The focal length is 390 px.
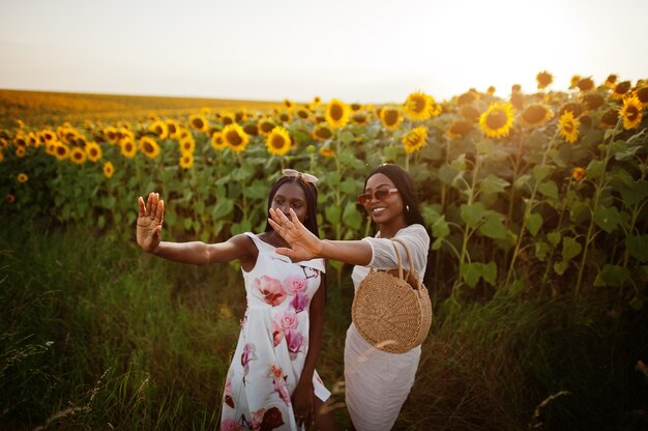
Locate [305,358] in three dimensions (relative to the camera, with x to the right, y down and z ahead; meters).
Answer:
(-0.10, 0.82, 2.19)

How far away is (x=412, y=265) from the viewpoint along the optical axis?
1.74 meters

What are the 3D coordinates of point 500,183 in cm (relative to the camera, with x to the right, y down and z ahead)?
(142, -25, 310)

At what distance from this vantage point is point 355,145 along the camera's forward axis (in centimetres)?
438

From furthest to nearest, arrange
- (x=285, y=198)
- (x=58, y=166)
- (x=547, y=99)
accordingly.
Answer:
(x=58, y=166), (x=547, y=99), (x=285, y=198)

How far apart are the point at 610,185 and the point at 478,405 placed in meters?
2.00

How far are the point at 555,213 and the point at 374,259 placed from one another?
2.72 m

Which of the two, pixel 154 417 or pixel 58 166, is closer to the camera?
pixel 154 417

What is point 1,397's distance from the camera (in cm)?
240

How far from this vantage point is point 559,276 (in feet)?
11.5

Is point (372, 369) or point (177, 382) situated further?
point (177, 382)

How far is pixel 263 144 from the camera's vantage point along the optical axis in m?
4.72

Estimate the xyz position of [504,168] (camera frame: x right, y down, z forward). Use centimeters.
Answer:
(167, -44, 357)

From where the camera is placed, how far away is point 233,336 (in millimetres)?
3139

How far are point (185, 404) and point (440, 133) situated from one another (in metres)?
3.28

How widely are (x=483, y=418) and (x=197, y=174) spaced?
3855 mm

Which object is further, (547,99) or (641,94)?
(547,99)

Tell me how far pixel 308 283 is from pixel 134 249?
378cm

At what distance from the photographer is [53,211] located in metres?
6.51

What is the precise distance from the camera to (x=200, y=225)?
4.73m

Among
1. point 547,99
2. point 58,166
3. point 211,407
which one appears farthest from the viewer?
point 58,166

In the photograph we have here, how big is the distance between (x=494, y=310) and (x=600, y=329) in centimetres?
79

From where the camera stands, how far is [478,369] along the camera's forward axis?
269cm
